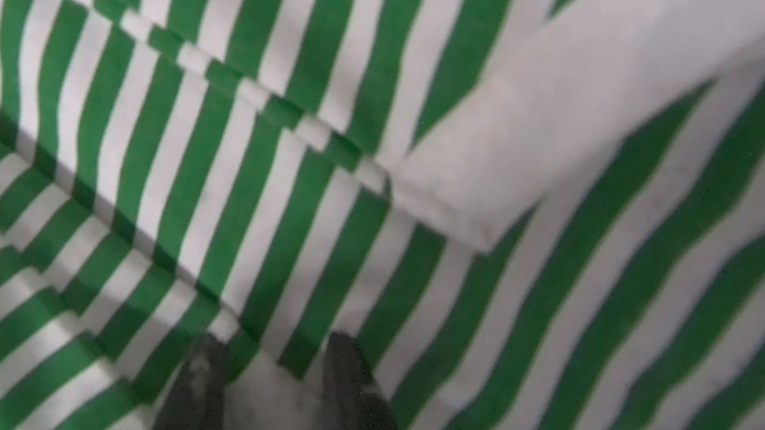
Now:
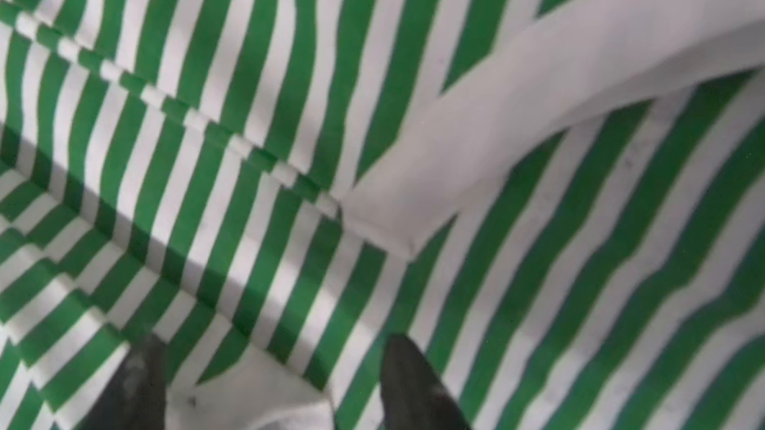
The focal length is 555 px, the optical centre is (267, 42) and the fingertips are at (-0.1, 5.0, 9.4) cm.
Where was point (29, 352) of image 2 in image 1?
out of view
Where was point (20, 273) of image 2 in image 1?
out of view
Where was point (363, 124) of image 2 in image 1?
[428, 63]
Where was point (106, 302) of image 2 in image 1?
[81, 301]
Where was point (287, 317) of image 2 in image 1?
[310, 316]
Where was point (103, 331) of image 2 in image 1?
[74, 341]
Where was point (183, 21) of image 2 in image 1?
out of view
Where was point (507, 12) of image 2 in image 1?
out of view
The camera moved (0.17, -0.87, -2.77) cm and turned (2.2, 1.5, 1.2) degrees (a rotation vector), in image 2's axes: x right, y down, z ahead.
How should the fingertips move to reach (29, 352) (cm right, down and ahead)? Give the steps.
Match in image 1: out of view, so can't triangulate
Depth ≈ 11.2 cm
Right of the camera ≈ -4.8 cm
Down from the camera ≈ 5.9 cm
Offset = (right, down, depth) - fingertips = (-4.8, 5.9, 11.2) - (-0.1, 5.0, 9.4) = (-4.7, 0.9, 1.8) cm
Between the fingers? maybe
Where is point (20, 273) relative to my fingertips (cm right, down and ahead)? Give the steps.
Match in image 1: out of view, so can't triangulate
Depth ≈ 11.8 cm
Right of the camera ≈ -5.3 cm
Down from the camera ≈ 4.6 cm
Offset = (right, down, depth) - fingertips = (-5.3, 4.6, 11.8) - (-0.1, 5.0, 9.4) = (-5.2, -0.4, 2.4) cm
Between the fingers? no
